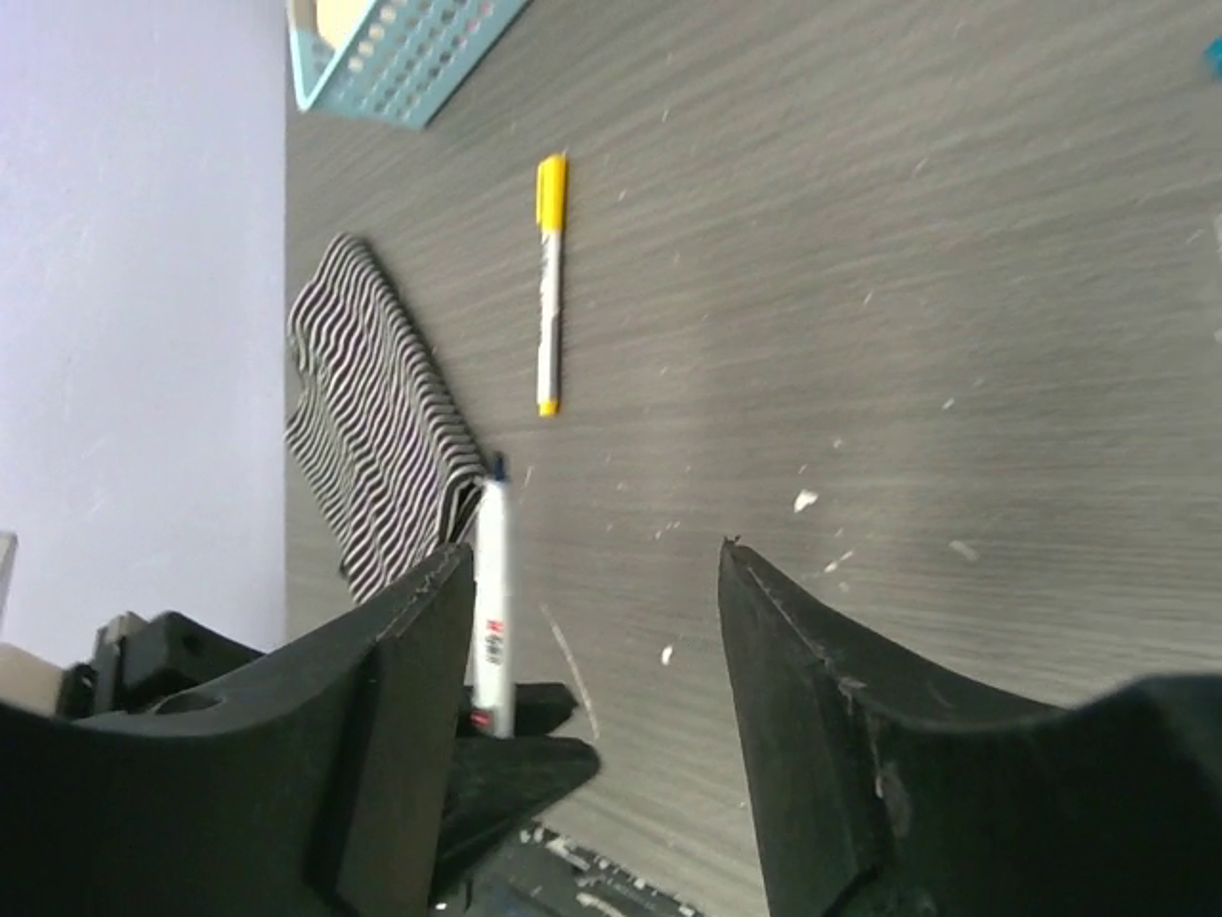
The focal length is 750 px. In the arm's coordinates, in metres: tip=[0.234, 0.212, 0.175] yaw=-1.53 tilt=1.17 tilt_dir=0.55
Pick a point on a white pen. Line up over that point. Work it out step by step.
White pen: pixel (554, 170)
Spot straight below the gripper: (952, 537)
Offset right in the image ~ -0.200 m
Offset up in the image ~ 0.192 m
Image right, in the arm's axes = (cos(yaw), sin(yaw)) = (cos(-1.53), sin(-1.53)) = (0.041, -0.999)
Image up, in the arm's axes = (-sin(yaw), cos(yaw)) = (0.999, 0.041)
Move = offset right * image right + offset up * image up = -0.200 * (0.041, -0.999) + 0.192 * (0.999, 0.041) = (0.184, 0.208) m
New position = tip + move = (0.234, 0.212) + (0.184, 0.208) = (0.418, 0.420) m
Distance to move = sqrt(0.184**2 + 0.208**2) = 0.278 m
Lined up before moving (within 0.02 m)? 0.278 >= 0.02, so no
